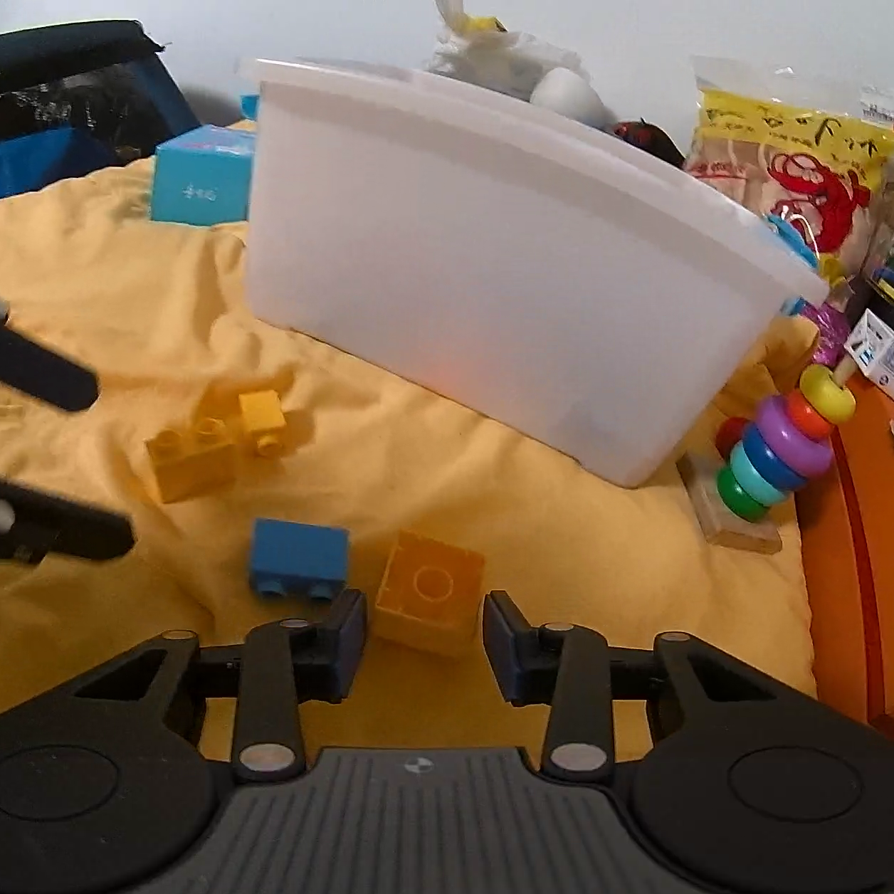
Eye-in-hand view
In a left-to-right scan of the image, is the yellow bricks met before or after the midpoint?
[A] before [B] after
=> [A] before
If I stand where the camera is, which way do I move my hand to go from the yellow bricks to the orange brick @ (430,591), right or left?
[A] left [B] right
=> [B] right
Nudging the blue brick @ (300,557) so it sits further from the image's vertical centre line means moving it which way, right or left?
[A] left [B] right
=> [A] left
